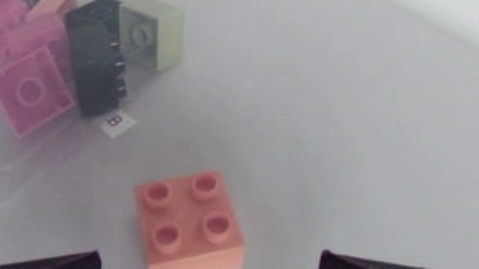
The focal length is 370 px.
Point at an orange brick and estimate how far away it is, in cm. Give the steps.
Location: (184, 227)
Edge pixels: (141, 236), (236, 217)
Size in the image = sqrt((236 - 141)^2 + (236 - 217)^2) = 97 px
Real size ≈ 3.1 cm
Depth = focal length * real size / size in the image = 370 * 3.1 / 97 = 11.8 cm
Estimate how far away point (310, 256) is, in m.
0.131
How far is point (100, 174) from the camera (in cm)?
15.2
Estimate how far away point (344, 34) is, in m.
0.234
